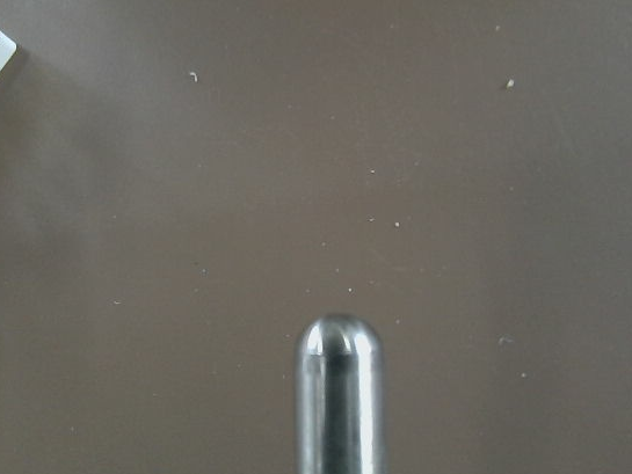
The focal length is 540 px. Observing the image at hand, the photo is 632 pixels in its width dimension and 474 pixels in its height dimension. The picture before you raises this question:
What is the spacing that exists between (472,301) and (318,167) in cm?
10.4

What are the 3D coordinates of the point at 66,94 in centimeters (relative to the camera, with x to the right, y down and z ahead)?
(-15.3, -8.8, 32.6)

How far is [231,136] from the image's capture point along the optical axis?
0.989ft

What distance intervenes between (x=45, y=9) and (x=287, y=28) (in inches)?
6.52

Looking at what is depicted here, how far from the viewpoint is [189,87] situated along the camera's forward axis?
1.027ft

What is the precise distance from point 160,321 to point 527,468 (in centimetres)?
18.8

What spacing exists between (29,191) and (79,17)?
4.64 inches

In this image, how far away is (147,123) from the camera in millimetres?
312

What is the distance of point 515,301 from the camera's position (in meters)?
0.256

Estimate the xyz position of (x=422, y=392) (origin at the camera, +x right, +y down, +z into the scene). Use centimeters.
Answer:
(4.9, 7.2, 25.3)

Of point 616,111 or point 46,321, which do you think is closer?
point 616,111

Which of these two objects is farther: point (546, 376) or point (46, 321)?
point (46, 321)

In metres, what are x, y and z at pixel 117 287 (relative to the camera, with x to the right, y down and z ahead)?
(-0.108, 0.028, 0.291)

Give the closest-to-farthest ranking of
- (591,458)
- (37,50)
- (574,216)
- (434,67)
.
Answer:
(591,458) < (574,216) < (434,67) < (37,50)

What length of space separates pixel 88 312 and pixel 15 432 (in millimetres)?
72

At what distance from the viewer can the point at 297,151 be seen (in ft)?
0.959

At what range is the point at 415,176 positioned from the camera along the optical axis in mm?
278

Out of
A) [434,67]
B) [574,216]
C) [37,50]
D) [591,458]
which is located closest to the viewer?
[591,458]

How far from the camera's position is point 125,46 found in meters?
0.328

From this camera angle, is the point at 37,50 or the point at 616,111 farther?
the point at 37,50

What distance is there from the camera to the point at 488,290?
260 mm

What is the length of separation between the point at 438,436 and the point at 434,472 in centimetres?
1.5

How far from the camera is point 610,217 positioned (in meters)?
0.258
